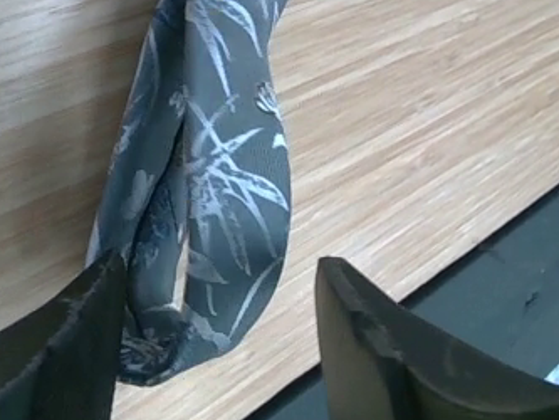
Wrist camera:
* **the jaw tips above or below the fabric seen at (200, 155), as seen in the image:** below
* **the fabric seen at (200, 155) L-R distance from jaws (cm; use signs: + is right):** -0.4
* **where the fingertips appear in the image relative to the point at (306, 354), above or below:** above
